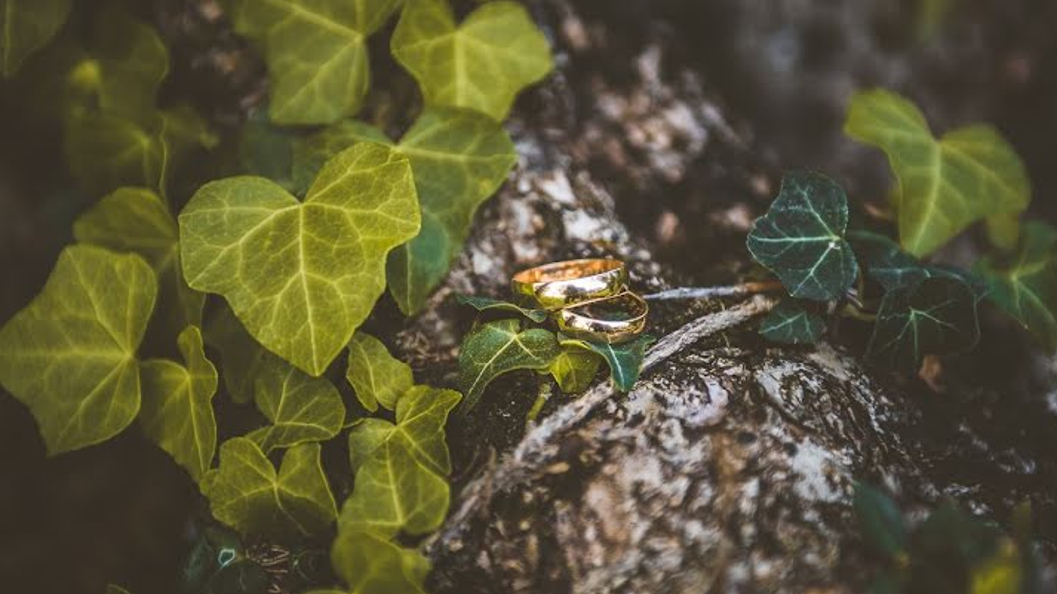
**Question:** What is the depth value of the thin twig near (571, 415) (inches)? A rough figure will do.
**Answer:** 6 in

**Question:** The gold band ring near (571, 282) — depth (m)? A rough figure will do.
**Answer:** 0.17 m

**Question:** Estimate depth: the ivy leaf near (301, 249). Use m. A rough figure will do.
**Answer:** 0.17 m

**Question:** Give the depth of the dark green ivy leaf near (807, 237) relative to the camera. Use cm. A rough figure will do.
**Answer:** 17 cm

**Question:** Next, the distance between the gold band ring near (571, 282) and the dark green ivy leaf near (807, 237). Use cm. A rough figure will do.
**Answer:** 5 cm

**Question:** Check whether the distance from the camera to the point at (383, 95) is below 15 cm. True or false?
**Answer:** false

